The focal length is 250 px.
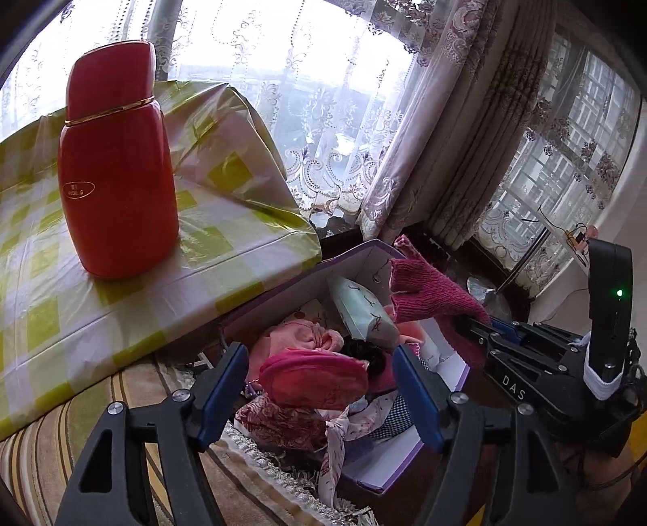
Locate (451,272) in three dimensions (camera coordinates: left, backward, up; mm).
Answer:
(-928, -1577, 49)

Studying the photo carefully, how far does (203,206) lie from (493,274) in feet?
6.356

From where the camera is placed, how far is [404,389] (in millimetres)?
89

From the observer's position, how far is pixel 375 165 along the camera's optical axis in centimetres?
110.9

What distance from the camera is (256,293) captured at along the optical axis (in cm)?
25.1

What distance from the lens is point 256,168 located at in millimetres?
326

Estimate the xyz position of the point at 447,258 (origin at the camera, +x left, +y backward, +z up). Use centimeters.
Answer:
(-94.4, -164.9, 15.1)

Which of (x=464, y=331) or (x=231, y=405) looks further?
(x=464, y=331)

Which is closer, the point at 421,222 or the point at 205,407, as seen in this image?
the point at 205,407

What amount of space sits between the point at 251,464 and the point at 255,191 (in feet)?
1.051

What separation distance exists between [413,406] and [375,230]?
3.882 ft

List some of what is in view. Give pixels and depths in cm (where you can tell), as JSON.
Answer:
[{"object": "green-checked plastic cover", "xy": [49, 291]}, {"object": "magenta knit glove", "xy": [429, 291], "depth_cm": 18.8}, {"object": "striped cushion", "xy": [81, 425]}, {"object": "mint tissue pack", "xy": [360, 312], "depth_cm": 32.4}, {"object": "pink padded pouch", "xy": [316, 378], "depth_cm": 15.1}, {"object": "red thermos jug", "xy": [117, 162]}]

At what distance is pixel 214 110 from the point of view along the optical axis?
0.303 metres

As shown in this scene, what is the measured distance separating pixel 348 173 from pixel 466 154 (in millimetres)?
828

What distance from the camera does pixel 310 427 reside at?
0.169 metres

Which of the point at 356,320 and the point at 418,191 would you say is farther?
the point at 418,191

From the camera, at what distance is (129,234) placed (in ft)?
0.574

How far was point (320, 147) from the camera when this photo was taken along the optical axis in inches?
34.87
